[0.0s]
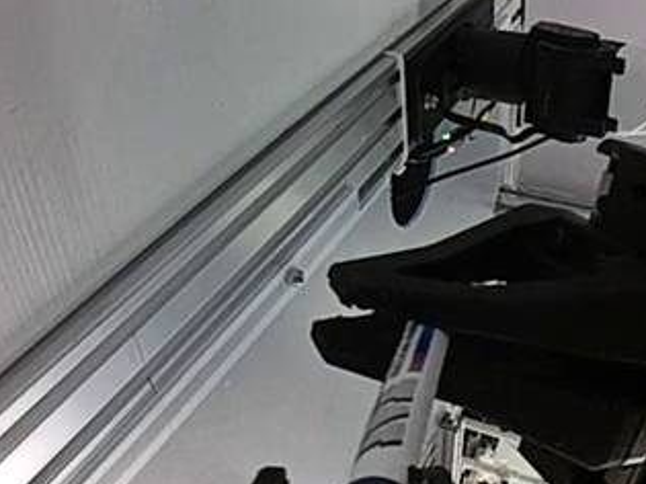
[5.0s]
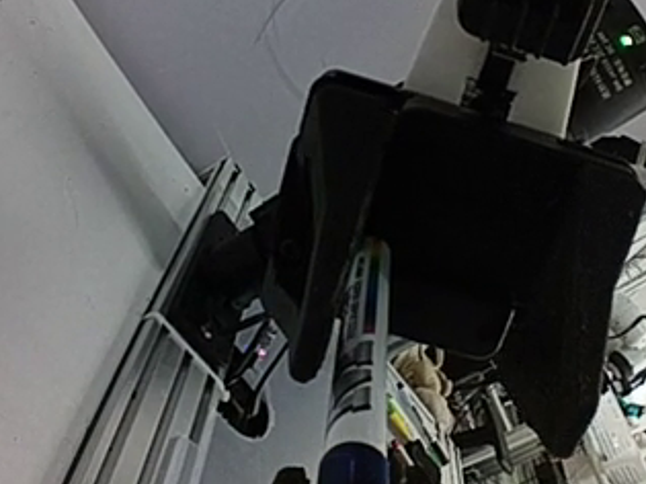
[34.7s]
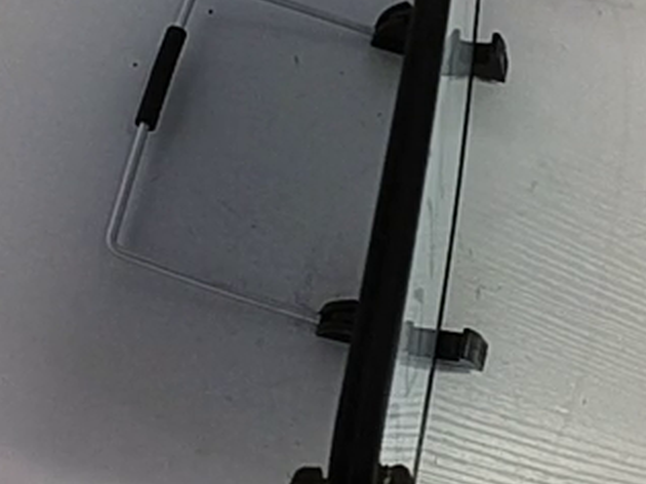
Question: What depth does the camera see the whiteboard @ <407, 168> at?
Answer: Roughly 9.1 centimetres.

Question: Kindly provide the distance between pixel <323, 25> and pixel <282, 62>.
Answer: Roughly 3.4 centimetres.

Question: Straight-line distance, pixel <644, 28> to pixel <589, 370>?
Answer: Roughly 22.8 centimetres.

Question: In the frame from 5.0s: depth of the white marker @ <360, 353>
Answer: Roughly 13.0 centimetres.

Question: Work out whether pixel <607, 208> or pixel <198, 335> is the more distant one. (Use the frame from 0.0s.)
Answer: Pixel <198, 335>.

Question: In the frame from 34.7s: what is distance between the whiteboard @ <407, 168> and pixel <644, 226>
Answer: Roughly 30.6 centimetres.

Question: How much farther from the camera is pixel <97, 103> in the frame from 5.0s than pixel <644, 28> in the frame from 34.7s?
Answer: 25.2 centimetres.

